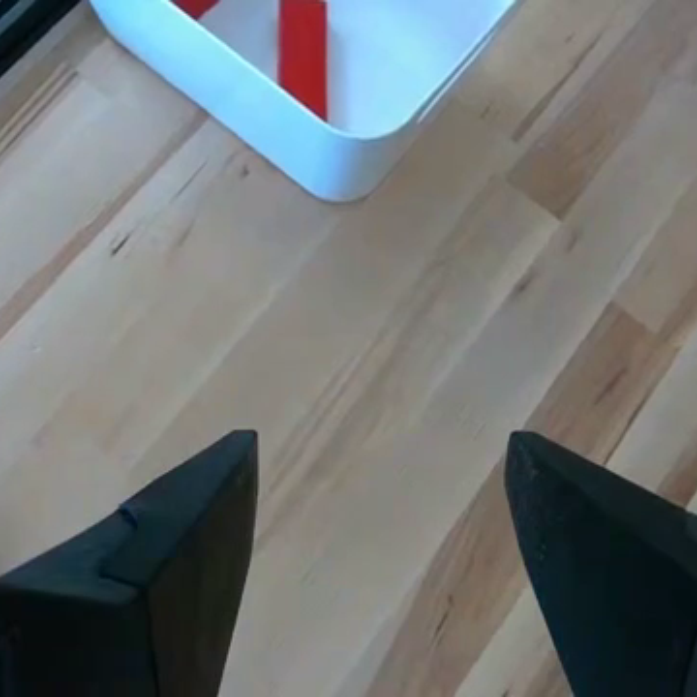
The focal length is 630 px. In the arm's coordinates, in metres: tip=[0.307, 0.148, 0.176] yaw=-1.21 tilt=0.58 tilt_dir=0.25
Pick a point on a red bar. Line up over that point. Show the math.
Red bar: at (303, 55)
Spot straight below the gripper: (331, 486)
Gap right in the image: about -0.016 m
Gap up in the image: about 0.213 m
Image right, in the arm's axes = (cos(yaw), sin(yaw)) = (cos(-1.21), sin(-1.21)) = (0.353, -0.936)
Image up, in the arm's axes = (-sin(yaw), cos(yaw)) = (0.936, 0.353)
Move = gap right * image right + gap up * image up = -0.016 * (0.353, -0.936) + 0.213 * (0.936, 0.353) = (0.194, 0.090) m
Goal = tip + move = (0.307, 0.148) + (0.194, 0.090) = (0.501, 0.238) m
Distance to move = sqrt(0.194^2 + 0.090^2) = 0.214 m
Lined up before moving (within 0.02 m)? 0.214 >= 0.02, so no
